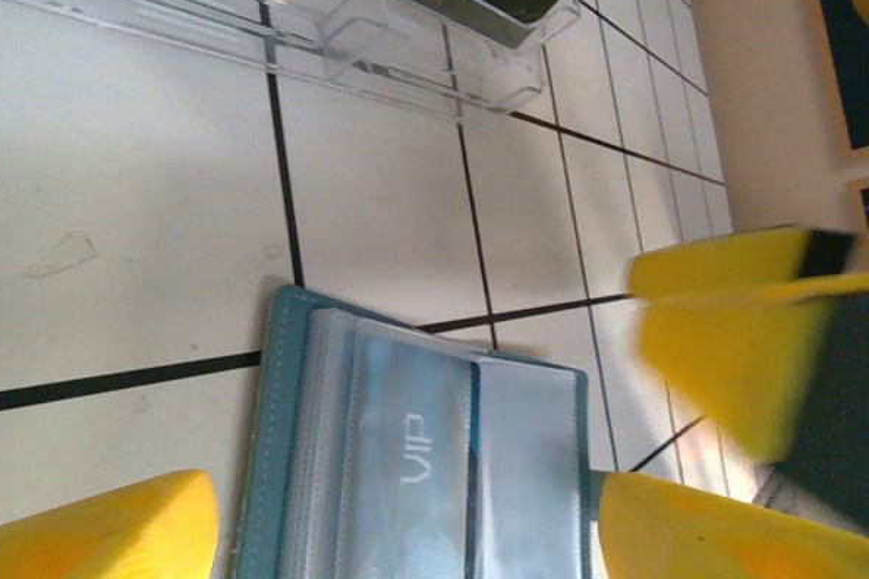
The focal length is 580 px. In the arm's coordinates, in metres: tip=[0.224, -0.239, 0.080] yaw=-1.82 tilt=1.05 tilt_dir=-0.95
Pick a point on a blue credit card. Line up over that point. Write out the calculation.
Blue credit card: at (402, 560)
Going straight down, the gripper lands at: (183, 481)
Error right in the picture: about 0.064 m
Error up in the picture: about -0.024 m
Picture right, in the arm's axes = (cos(yaw), sin(yaw)) = (cos(-1.82), sin(-1.82)) = (-0.247, -0.969)
Picture up, in the arm's axes = (-sin(yaw), cos(yaw)) = (0.969, -0.247)
Move = error right * picture right + error up * picture up = 0.064 * (-0.247, -0.969) + (-0.024) * (0.969, -0.247) = (-0.039, -0.056) m
Target = tip + move = (0.224, -0.239) + (-0.039, -0.056) = (0.185, -0.295) m
Distance to move = sqrt((-0.039)^2 + (-0.056)^2) = 0.068 m
Lined up before moving (within 0.02 m)? 0.068 >= 0.02, so no
